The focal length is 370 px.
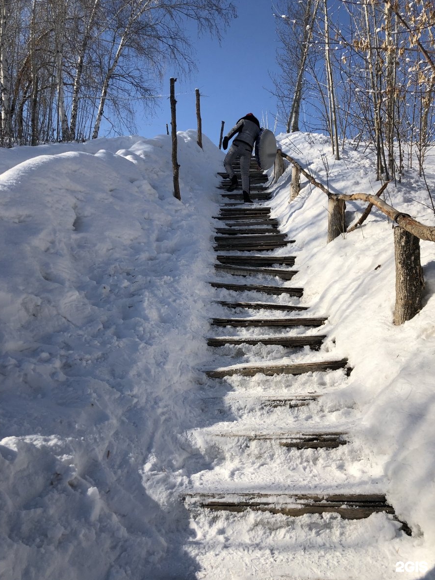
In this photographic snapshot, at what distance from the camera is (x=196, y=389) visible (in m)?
2.84

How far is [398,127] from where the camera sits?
5707 millimetres

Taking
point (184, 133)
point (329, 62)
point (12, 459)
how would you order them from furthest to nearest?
point (184, 133), point (329, 62), point (12, 459)

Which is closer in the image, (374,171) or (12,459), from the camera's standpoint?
(12,459)

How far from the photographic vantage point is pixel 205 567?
65.1 inches

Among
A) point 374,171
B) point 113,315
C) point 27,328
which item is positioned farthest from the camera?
point 374,171

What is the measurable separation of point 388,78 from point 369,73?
62 centimetres

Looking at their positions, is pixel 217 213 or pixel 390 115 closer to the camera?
pixel 390 115

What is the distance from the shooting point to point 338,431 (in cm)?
227

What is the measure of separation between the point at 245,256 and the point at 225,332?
1.72 meters

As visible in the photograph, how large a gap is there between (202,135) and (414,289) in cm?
1073

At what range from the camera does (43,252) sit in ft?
10.8

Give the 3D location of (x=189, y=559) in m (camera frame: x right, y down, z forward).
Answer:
(-0.13, 1.23, 1.70)

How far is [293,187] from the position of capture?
21.7ft

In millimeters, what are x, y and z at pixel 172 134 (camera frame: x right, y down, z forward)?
(-796, -2746, 6528)

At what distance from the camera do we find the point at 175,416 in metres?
2.49

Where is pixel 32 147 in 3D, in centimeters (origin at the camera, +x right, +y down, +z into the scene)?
(-273, -209, 544)

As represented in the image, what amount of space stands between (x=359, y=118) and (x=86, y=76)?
744 centimetres

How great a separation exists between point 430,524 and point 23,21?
39.1 ft

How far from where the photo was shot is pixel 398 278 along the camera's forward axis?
2657mm

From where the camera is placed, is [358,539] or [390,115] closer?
[358,539]

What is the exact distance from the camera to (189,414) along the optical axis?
2.55 m

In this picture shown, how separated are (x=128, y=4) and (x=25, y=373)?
11.8 meters
